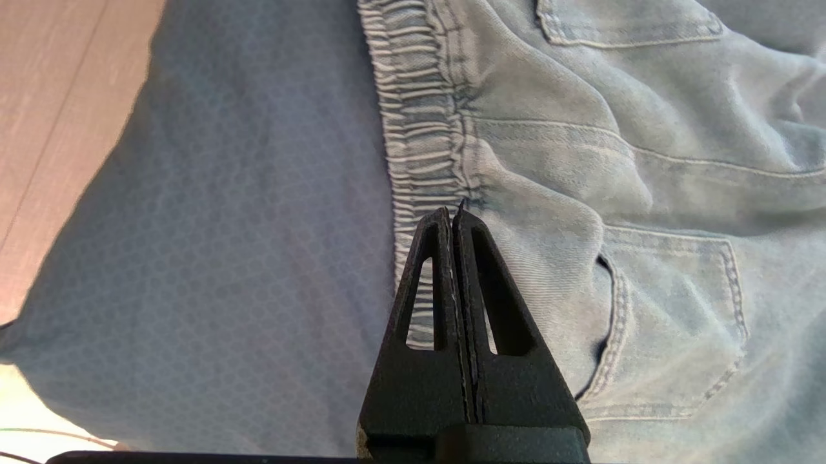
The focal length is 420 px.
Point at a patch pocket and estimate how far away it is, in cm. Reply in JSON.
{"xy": [672, 355], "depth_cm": 24.4}
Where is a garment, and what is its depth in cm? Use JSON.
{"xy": [603, 116], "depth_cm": 22.9}
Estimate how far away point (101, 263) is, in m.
0.22
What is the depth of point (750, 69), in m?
0.27
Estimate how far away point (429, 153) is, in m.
0.23
